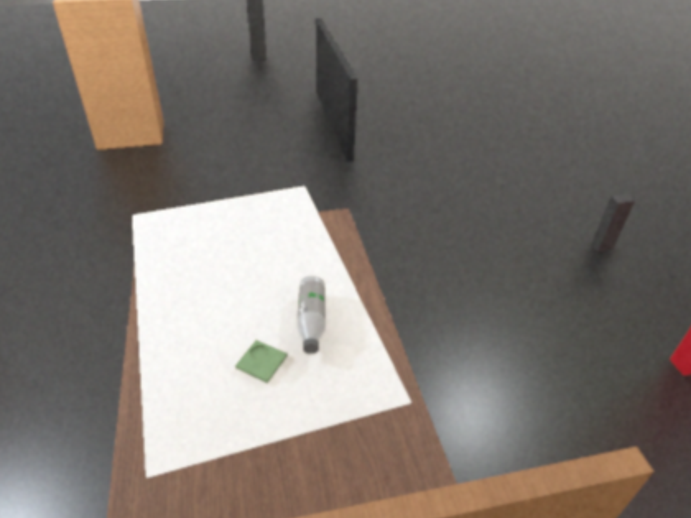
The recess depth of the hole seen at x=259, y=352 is 0.2 inches.
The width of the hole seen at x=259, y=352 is 1.3 inches.
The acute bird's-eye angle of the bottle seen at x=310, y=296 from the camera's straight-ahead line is 4°.
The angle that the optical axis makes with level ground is 42°.
